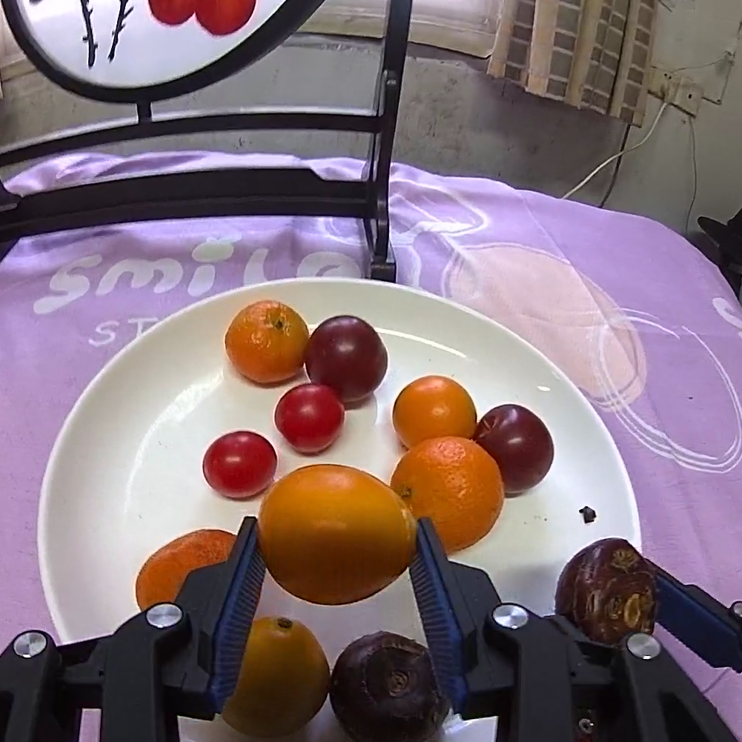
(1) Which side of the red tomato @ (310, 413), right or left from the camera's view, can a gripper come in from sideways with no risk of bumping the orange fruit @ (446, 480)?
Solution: Left
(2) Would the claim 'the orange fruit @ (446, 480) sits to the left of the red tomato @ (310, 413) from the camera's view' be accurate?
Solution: No
